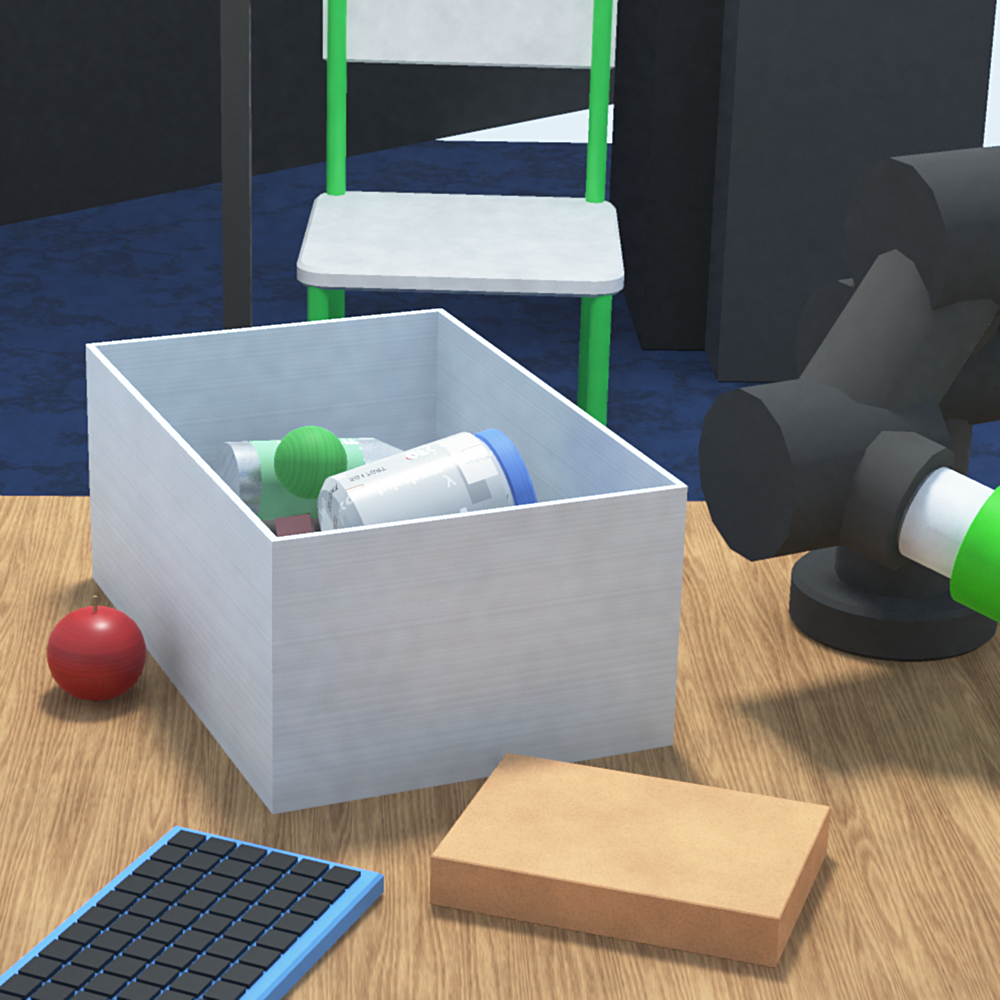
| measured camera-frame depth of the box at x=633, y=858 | 1.5 metres |
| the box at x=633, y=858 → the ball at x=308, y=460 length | 0.4 metres |
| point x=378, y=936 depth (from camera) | 1.4 metres |
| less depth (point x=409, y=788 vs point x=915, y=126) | Point x=409, y=788 |
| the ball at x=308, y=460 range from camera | 1.7 metres |
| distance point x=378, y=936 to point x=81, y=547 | 0.6 metres |
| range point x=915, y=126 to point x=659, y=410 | 0.6 metres |
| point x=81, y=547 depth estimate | 1.9 metres |
